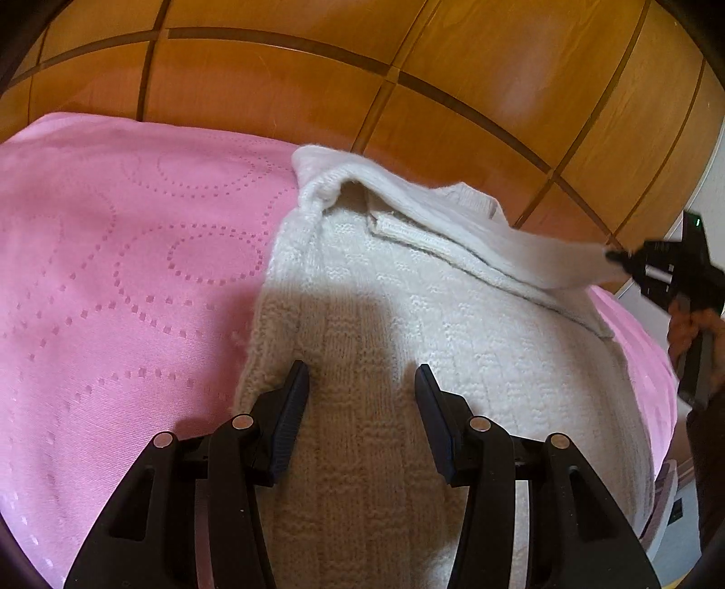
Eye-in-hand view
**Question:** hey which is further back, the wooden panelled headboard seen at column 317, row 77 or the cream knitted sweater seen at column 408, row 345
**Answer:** The wooden panelled headboard.

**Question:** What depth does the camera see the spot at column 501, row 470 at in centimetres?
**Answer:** ~5.9 cm.

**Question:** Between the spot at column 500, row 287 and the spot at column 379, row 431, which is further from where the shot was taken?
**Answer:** The spot at column 500, row 287.

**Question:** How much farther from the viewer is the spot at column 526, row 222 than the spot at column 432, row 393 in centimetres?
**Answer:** ~45.3 cm.

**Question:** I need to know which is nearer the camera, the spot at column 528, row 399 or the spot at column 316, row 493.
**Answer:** The spot at column 316, row 493.

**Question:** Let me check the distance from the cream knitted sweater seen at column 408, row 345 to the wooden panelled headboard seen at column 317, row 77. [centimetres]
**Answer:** ~40.5 cm.

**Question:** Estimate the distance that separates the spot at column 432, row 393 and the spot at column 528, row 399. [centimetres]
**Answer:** ~11.5 cm.

